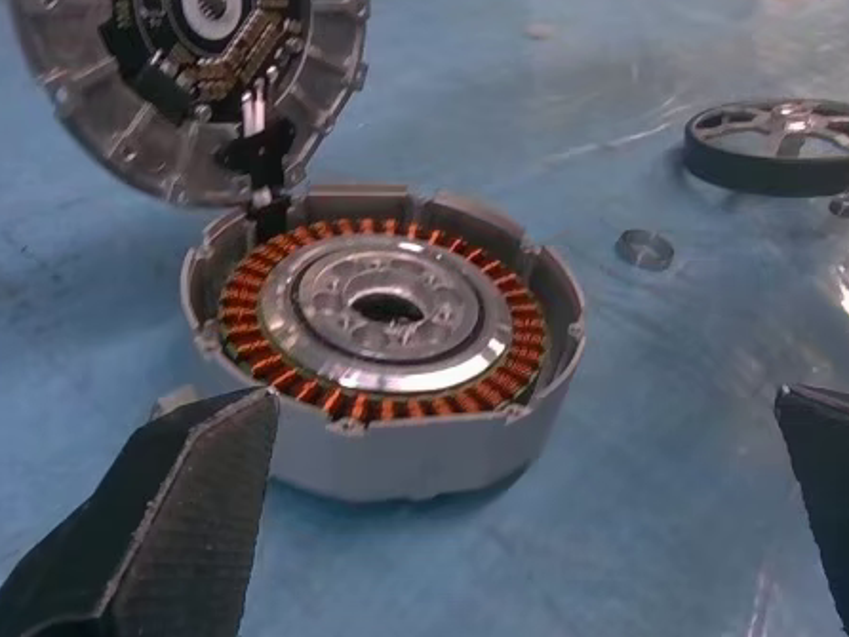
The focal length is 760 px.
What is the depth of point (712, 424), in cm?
20.6
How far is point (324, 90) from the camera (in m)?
0.191
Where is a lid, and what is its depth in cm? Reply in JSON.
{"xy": [191, 38], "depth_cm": 16.5}
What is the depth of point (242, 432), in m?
0.091
